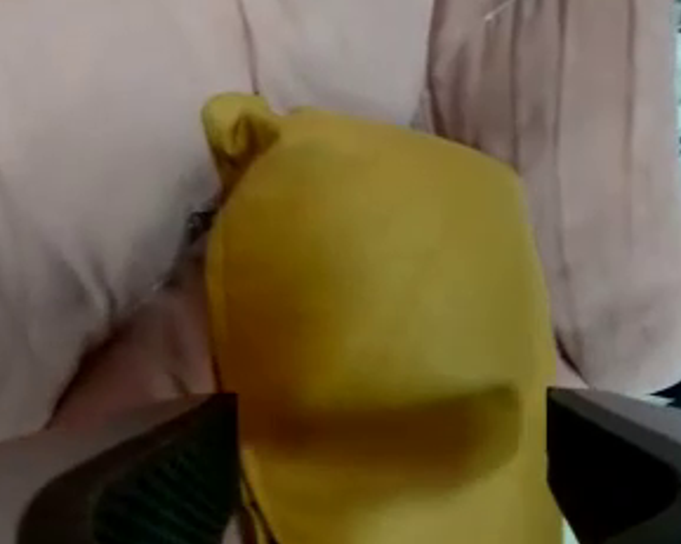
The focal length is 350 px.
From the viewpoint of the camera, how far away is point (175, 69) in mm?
112

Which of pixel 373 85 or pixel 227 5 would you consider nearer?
pixel 227 5

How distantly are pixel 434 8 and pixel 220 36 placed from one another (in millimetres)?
143

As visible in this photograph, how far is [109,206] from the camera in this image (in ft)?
0.369

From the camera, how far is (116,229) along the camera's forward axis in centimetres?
11.7

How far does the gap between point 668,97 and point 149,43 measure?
30.5cm

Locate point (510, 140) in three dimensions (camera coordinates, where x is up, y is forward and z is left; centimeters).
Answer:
(8.9, 21.2, -11.4)

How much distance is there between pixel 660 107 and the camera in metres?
0.170

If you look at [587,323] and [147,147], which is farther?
[587,323]

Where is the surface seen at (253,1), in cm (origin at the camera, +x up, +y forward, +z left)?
(10.6, 11.9, 3.9)

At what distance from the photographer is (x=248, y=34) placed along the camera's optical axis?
12.7cm

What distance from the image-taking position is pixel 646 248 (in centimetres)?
20.7

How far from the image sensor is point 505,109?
205 millimetres

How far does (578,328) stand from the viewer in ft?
0.847

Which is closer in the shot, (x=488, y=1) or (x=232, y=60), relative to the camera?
(x=232, y=60)

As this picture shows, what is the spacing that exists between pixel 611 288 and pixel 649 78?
0.523 ft

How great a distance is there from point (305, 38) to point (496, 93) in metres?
0.136

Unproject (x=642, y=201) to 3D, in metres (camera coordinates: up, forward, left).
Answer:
(0.046, 0.195, -0.212)

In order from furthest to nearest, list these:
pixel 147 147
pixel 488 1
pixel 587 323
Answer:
pixel 587 323
pixel 488 1
pixel 147 147

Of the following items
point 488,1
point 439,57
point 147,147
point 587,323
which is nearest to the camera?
point 147,147

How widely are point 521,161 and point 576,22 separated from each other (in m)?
0.101

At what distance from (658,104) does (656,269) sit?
0.126 m

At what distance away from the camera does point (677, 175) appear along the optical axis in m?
0.188
